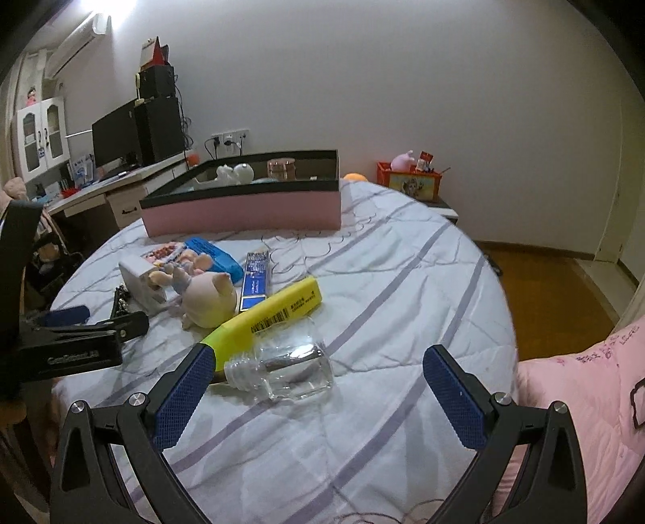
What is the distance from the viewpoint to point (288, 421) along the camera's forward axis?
0.359 feet

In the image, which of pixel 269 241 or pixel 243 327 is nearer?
pixel 243 327

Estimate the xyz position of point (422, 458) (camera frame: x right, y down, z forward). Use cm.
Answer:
(5.0, 8.6, 8.6)

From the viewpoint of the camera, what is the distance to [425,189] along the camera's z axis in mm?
1154

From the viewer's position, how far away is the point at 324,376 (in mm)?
129

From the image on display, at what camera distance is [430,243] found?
0.24 meters

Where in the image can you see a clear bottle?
[282,371]

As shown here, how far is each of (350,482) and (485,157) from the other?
172.7cm

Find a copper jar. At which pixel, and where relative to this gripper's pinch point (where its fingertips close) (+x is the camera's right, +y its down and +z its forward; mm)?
[282, 169], offset (-53, -197, 216)

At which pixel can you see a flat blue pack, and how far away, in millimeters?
(254,278), 191 millimeters

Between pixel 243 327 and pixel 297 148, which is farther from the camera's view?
pixel 297 148

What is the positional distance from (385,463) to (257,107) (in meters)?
1.49

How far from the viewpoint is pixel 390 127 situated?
45.38 inches

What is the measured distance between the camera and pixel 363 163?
1.30 metres

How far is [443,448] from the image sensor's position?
0.290 ft

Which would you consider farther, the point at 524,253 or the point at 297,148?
the point at 524,253

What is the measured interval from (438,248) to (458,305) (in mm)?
85

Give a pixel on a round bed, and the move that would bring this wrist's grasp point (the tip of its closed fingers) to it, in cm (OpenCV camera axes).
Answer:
(403, 306), offset (6.1, -1.5, 4.3)

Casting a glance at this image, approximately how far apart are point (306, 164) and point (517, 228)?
1.84 m

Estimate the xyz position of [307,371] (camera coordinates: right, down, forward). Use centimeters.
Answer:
(-0.5, 5.2, 13.0)

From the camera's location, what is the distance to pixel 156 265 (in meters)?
0.20

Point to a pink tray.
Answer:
(242, 210)
